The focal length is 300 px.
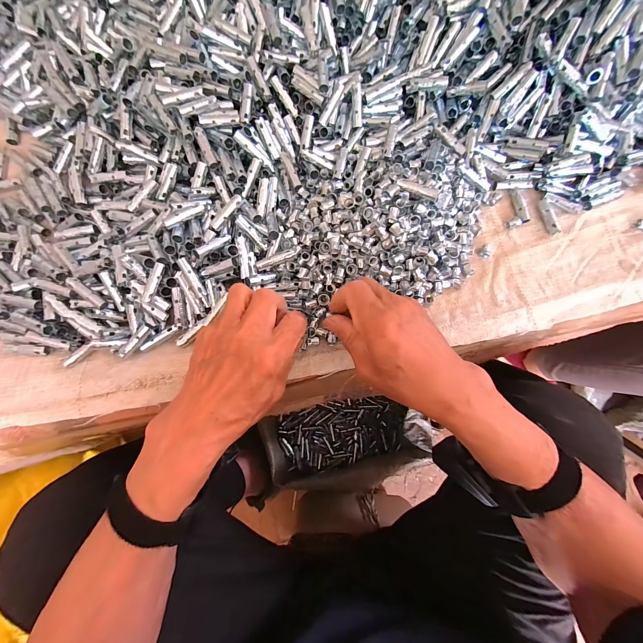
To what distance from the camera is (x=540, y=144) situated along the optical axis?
0.326 metres

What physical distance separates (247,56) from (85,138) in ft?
0.659

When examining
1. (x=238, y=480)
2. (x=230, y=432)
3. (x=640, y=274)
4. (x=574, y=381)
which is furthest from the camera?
(x=574, y=381)

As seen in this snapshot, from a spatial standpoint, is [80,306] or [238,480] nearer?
[80,306]

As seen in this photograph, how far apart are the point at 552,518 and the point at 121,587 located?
1.030ft

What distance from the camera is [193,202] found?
297 millimetres

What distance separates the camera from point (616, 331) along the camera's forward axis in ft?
1.546

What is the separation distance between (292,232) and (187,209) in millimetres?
106

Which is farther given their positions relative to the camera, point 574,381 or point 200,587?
point 574,381

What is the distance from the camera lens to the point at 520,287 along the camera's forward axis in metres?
0.322

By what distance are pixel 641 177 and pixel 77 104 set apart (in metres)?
0.642

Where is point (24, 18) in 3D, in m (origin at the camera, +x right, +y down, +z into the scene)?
(-0.350, -0.358, 0.349)

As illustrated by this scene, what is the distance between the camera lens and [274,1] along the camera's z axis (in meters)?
0.320

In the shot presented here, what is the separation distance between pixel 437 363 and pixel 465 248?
17.1 centimetres

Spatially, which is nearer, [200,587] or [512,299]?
[512,299]

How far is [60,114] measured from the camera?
1.070 feet

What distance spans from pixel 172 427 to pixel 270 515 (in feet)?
2.217

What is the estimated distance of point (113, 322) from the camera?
12.06 inches

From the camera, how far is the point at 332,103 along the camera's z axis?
1.060ft

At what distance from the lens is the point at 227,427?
220 millimetres

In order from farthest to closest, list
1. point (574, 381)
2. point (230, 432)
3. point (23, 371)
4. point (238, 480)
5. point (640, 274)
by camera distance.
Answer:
point (574, 381)
point (238, 480)
point (640, 274)
point (23, 371)
point (230, 432)

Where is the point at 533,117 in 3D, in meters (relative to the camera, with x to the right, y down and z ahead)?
(0.232, -0.224, 0.325)

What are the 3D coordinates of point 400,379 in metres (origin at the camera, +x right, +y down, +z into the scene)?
(0.058, 0.043, 0.218)
